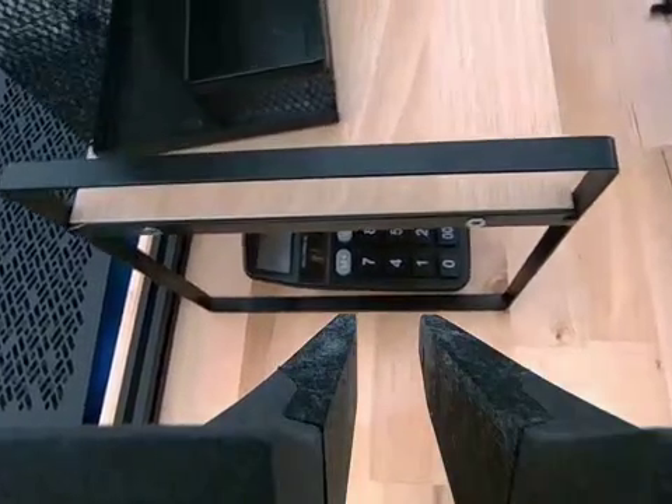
How much more depth does pixel (x=387, y=53) have than pixel (x=350, y=392)? Answer in a sentence.
Pixel (x=387, y=53) sits deeper in the scene than pixel (x=350, y=392), by 4.5 inches.
I want the one farther from the camera, pixel (x=525, y=213) or pixel (x=480, y=318). Answer in a sentence.
Between pixel (x=525, y=213) and pixel (x=480, y=318), the one lying at greater depth is pixel (x=480, y=318).
is the black calculator near (x=361, y=255) closer than 6.4 inches to the camera
No
